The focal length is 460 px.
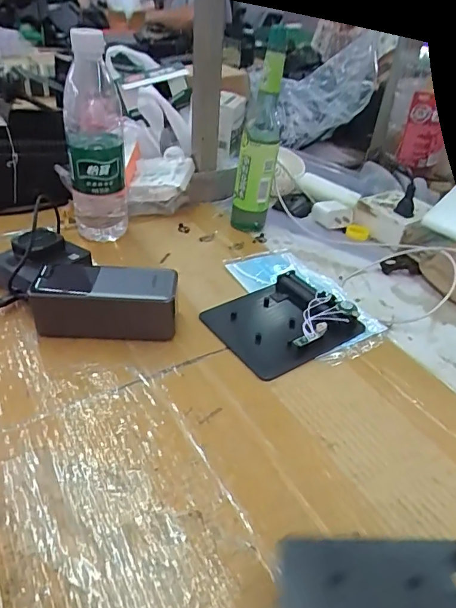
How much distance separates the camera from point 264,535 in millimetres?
294

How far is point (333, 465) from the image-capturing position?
33.7cm

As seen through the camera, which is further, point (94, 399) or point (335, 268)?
point (335, 268)

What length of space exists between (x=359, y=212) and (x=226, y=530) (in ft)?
1.617

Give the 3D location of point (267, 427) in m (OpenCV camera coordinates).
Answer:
(0.031, 0.097, 0.362)

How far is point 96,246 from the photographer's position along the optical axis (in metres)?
0.578

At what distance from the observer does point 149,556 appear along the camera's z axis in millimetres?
279

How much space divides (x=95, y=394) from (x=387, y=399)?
0.804 feet

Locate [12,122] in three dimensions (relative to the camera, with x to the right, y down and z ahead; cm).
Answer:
(-30.8, -26.0, 65.9)

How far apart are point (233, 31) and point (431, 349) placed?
2.083m

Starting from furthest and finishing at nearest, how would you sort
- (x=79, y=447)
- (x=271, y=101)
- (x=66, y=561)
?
(x=271, y=101) → (x=79, y=447) → (x=66, y=561)

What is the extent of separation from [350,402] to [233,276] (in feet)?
0.675

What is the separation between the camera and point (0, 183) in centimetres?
64.3

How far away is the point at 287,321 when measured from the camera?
461 mm

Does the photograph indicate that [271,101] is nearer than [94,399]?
No

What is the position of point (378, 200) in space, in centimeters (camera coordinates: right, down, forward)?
(21.3, -14.6, 65.3)

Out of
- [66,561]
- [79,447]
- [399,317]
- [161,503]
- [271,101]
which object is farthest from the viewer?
[271,101]

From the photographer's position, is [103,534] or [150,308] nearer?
[103,534]

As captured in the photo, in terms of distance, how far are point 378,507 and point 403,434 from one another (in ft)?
0.231

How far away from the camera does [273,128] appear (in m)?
0.580

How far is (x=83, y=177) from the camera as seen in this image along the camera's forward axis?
1.711ft

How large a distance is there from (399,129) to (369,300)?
1.399 feet

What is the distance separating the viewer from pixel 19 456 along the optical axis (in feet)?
1.077
